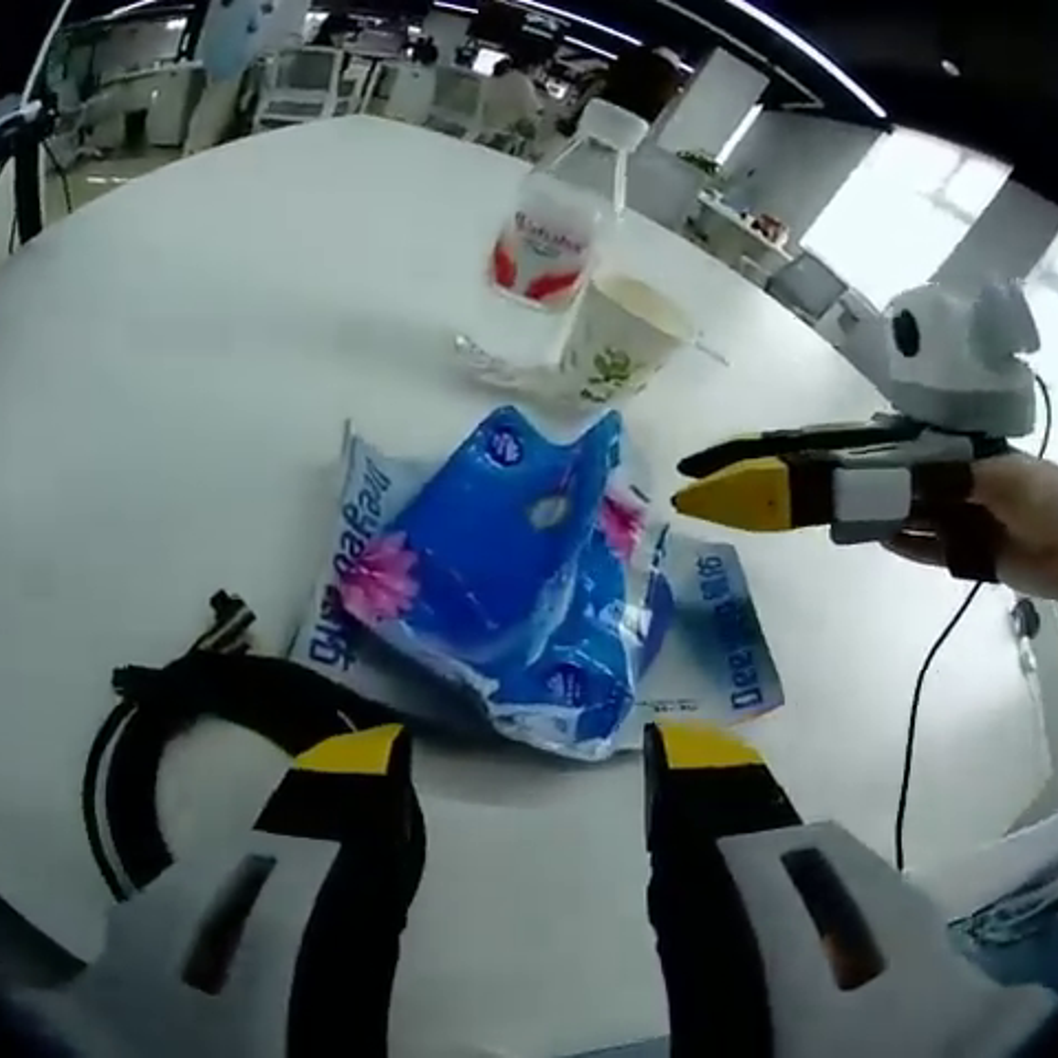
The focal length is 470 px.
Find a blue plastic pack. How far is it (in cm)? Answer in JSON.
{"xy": [510, 578], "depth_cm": 16.2}
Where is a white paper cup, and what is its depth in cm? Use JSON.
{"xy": [629, 329], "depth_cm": 23.3}
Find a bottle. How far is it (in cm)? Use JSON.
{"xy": [569, 203], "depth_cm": 18.1}
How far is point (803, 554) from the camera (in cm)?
31.5
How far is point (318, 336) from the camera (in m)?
0.238
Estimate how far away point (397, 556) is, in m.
0.156
